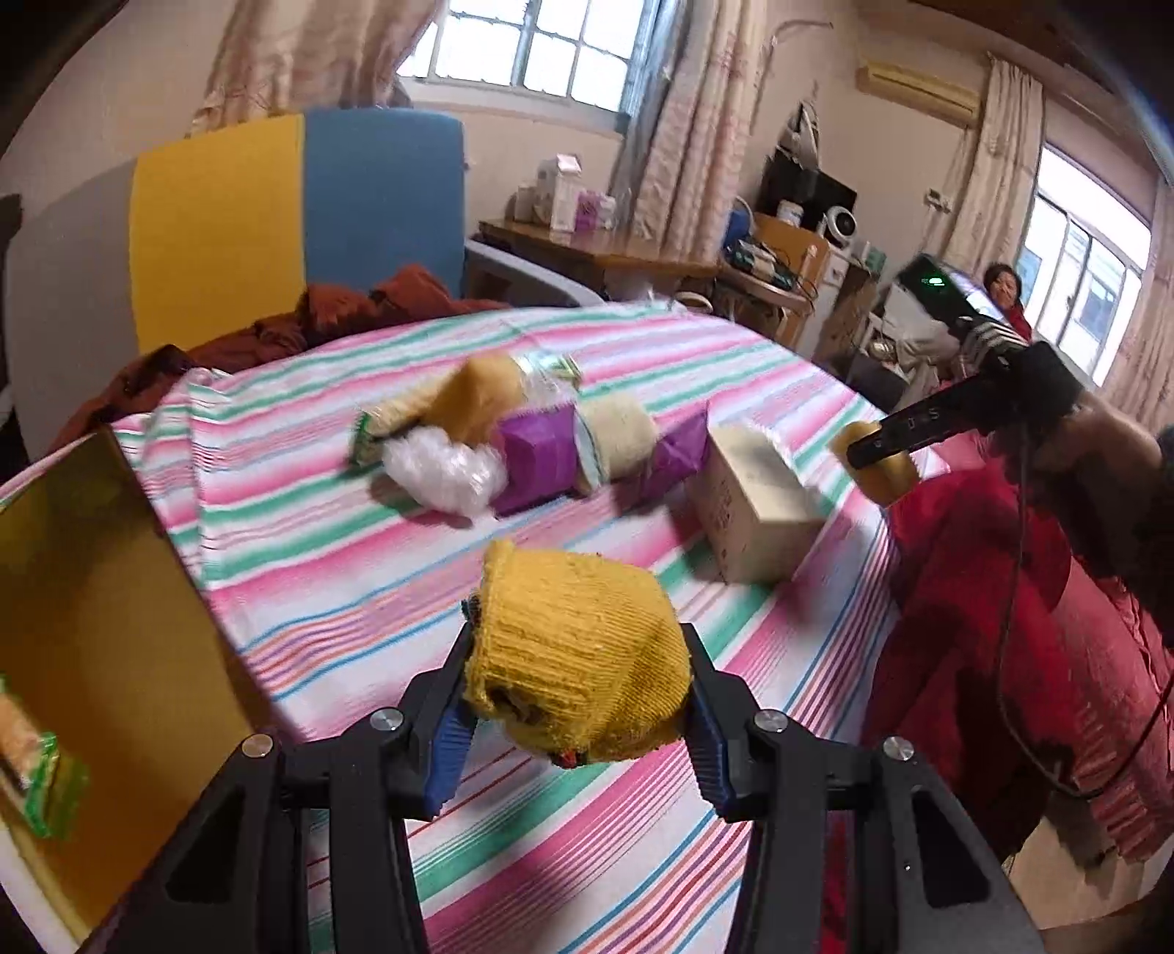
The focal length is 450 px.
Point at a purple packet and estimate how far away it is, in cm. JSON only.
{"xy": [536, 442], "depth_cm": 24.9}
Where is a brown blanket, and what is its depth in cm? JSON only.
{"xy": [328, 312], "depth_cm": 56.1}
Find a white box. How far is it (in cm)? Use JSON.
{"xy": [760, 518], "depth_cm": 22.5}
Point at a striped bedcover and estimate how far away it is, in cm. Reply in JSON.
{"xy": [336, 588], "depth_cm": 20.3}
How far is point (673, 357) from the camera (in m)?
0.517
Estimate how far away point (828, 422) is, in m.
0.479
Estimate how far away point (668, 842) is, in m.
0.140
